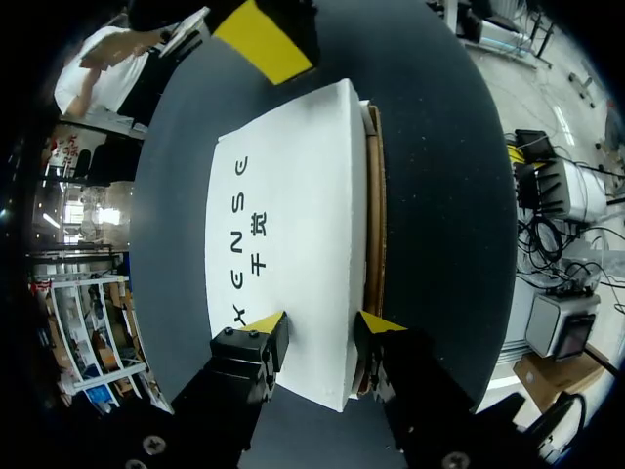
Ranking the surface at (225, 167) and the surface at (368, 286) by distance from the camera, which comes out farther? The surface at (225, 167) is further away.
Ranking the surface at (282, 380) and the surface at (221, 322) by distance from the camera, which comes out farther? The surface at (221, 322) is further away.
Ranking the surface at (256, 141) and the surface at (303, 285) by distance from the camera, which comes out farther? The surface at (256, 141) is further away.
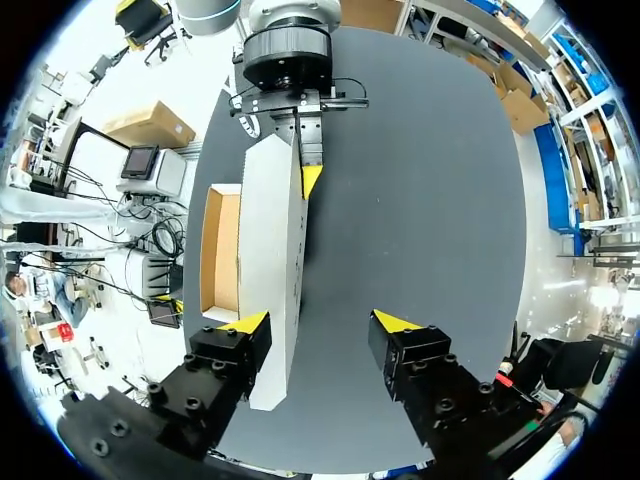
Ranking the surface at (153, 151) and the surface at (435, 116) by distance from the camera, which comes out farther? The surface at (153, 151) is further away.
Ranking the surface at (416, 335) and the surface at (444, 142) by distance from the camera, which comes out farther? The surface at (444, 142) is further away.
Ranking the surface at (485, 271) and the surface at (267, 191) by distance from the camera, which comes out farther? The surface at (485, 271) is further away.
